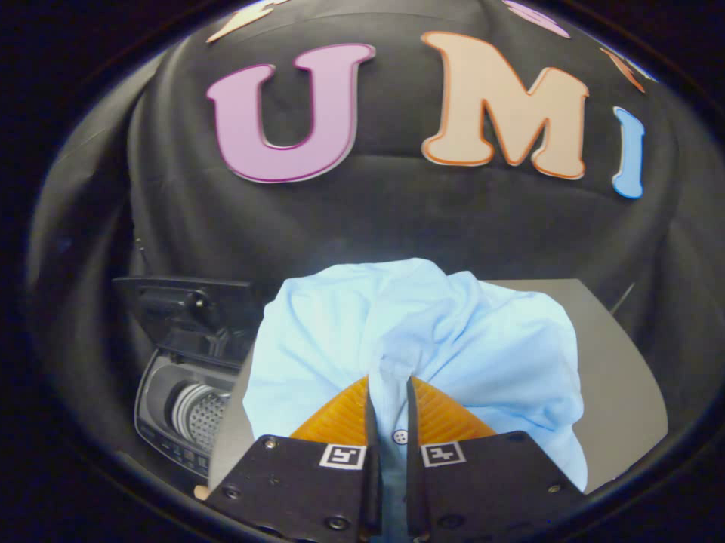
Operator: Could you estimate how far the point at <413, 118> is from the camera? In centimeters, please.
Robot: Approx. 29.4 cm
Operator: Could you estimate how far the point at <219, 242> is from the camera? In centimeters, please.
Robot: Approx. 46.5 cm
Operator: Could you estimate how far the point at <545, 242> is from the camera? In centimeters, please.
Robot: Approx. 40.6 cm
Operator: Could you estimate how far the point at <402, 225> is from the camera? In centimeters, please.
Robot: Approx. 41.8 cm
